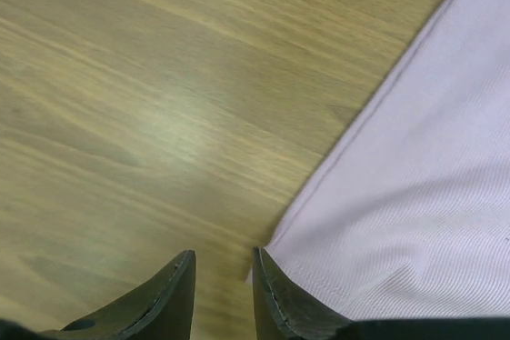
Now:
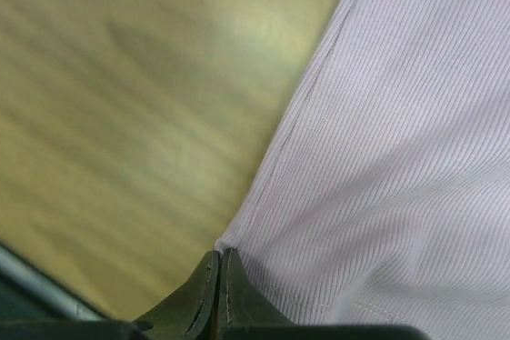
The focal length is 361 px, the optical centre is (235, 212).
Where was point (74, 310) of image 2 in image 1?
out of view
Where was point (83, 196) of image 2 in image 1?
out of view
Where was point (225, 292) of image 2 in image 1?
on the gripper
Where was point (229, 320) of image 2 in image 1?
on the gripper
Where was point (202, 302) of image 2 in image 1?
on the gripper
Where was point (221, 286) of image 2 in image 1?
on the gripper
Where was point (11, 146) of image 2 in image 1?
out of view
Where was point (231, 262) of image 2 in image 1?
on the gripper
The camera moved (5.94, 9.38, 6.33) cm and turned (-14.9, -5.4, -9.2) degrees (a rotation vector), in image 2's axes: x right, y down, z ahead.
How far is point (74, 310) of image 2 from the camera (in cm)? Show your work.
Same point in image 1: out of view, so can't triangulate
Depth by eye ≈ 17.5 cm
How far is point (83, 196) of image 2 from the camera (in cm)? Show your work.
Same point in image 1: out of view, so can't triangulate
Depth by eye ≈ 15.8 cm
